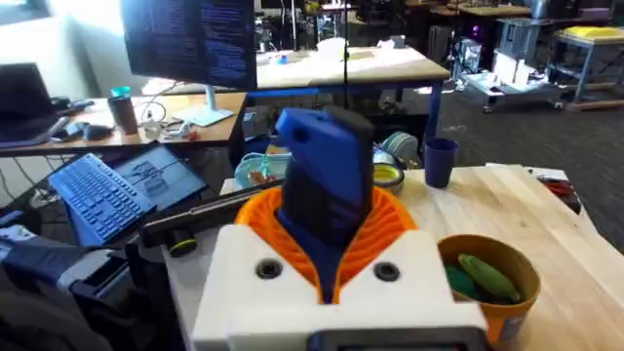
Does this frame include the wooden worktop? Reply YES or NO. YES.
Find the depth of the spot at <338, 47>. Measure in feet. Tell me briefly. Close to 8.9 feet.
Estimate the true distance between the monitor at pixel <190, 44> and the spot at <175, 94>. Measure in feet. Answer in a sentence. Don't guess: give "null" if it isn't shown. It's about 2.1 feet.
